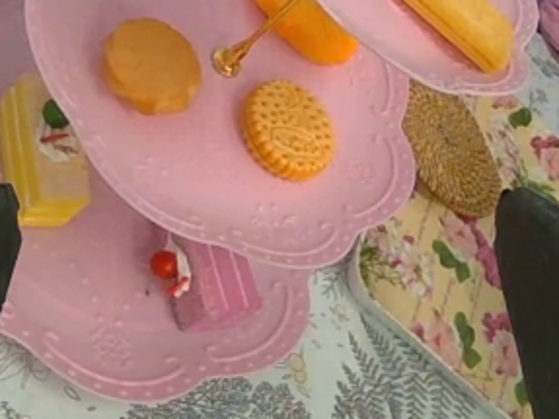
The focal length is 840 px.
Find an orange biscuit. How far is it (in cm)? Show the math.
Location: (285, 115)
Endpoints: (250, 94), (325, 168)
Span in the image = √((325 - 250)² + (168 - 94)²) = 105 px
Real span ≈ 4.7 cm
Depth = focal length · real span / span in the image = 840 · 4.7 / 105 = 37.6 cm
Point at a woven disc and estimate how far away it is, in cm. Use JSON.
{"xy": [439, 123], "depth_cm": 62.6}
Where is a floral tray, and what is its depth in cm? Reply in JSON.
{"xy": [421, 266], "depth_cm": 55.7}
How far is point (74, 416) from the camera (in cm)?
36.8
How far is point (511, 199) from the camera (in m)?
0.143
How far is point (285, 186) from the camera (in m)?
0.364
